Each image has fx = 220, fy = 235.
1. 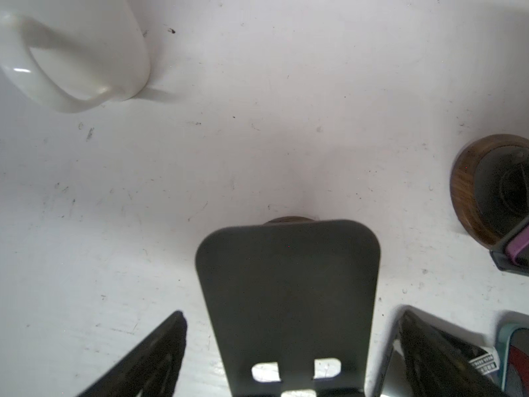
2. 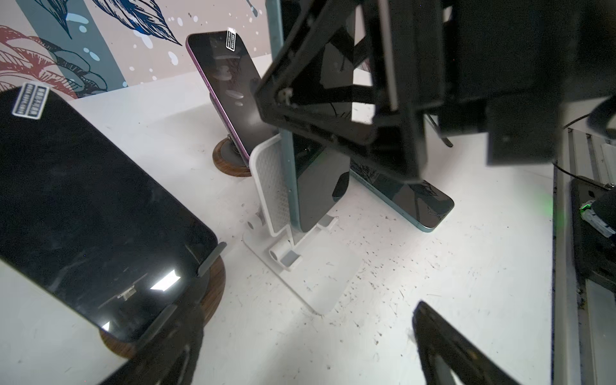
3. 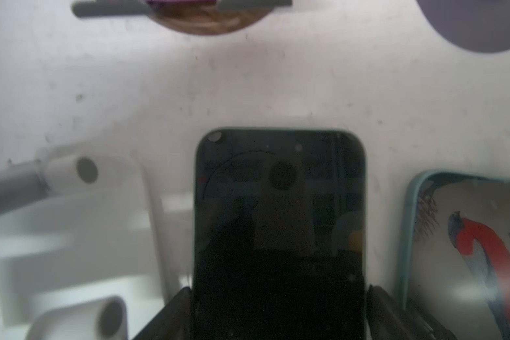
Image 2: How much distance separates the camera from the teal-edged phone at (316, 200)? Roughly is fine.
approximately 148 mm
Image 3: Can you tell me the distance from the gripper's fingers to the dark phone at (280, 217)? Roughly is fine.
approximately 35 mm
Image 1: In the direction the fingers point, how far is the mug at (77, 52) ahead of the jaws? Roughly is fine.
approximately 88 mm
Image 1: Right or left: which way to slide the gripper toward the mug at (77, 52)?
left
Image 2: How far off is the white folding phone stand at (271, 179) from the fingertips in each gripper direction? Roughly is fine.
left by 21 mm, up by 31 mm, forward by 63 mm
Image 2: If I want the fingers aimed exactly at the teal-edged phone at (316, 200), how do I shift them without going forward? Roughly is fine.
right by 9 mm, up by 14 mm
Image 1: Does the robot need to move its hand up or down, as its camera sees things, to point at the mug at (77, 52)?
up
